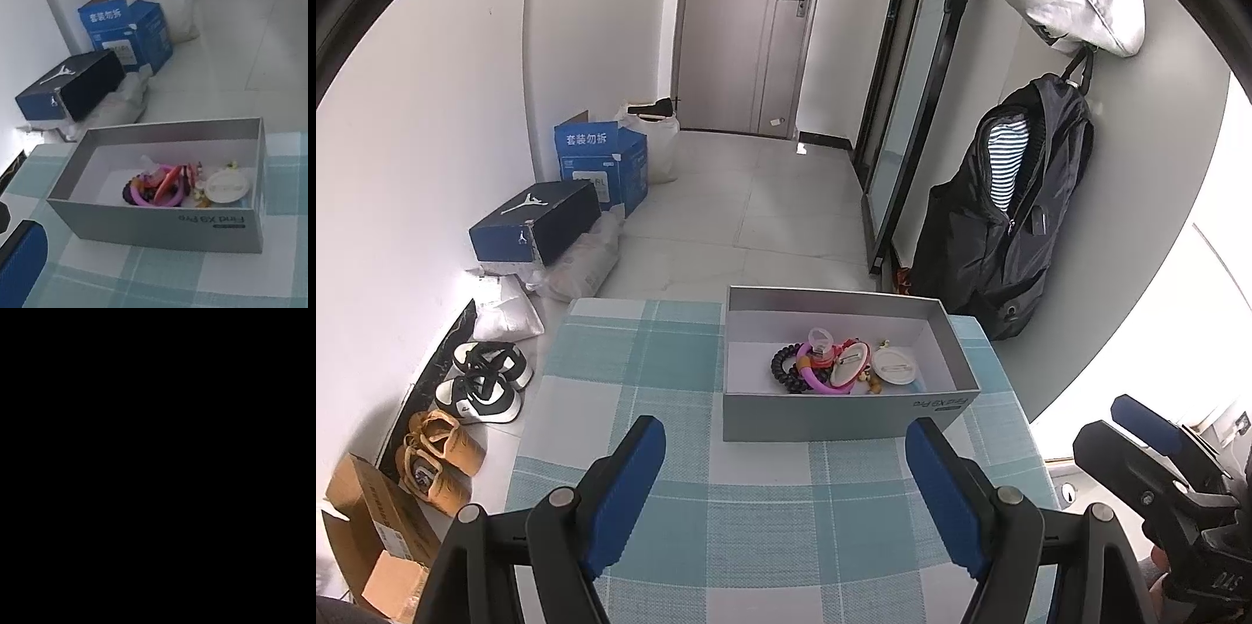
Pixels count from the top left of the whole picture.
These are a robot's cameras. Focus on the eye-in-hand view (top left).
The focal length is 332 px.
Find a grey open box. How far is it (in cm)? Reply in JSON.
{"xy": [165, 227], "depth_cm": 25.1}
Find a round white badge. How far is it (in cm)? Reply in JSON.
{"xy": [227, 184], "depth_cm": 30.0}
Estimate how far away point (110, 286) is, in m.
0.261
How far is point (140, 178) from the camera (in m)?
0.319
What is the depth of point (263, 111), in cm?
109.3
